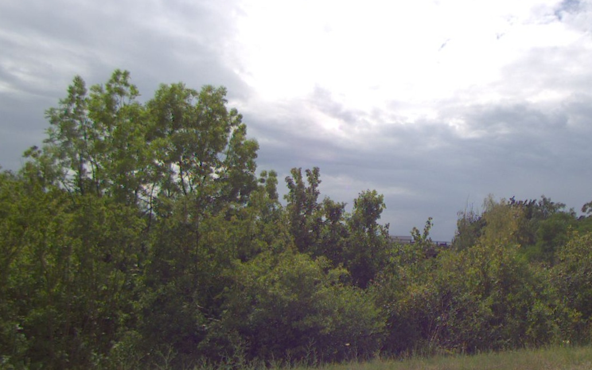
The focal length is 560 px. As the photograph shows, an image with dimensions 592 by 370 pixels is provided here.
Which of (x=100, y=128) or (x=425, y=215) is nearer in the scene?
(x=425, y=215)

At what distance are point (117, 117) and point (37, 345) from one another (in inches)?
346

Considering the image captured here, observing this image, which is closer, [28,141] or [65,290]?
[65,290]

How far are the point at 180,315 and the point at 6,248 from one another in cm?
304

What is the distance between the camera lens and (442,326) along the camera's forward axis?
42.0ft

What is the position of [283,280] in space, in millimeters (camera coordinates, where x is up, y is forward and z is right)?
(-1948, 11871, -247)

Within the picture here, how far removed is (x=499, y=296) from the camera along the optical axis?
14.9 metres

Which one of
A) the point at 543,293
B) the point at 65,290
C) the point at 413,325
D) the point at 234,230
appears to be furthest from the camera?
the point at 543,293

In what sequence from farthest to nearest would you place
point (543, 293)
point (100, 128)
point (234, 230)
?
point (100, 128) → point (543, 293) → point (234, 230)

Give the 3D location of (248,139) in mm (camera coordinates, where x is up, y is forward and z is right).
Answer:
(1359, 18534, -1480)

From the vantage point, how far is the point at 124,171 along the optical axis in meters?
15.7

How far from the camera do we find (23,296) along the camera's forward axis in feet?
34.4

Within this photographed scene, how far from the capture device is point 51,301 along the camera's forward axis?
10444 mm

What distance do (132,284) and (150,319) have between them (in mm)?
1567

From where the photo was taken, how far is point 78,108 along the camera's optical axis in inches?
770

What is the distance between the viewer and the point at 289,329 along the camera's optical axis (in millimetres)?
11410

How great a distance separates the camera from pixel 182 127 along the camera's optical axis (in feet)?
55.6

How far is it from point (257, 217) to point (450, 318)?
238 inches

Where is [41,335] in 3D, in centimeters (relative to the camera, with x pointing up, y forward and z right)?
(-263, 1054, -457)

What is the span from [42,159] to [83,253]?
6351 millimetres

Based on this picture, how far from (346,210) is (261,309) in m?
5.31

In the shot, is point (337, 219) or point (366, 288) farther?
point (337, 219)

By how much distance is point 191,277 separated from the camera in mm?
12346
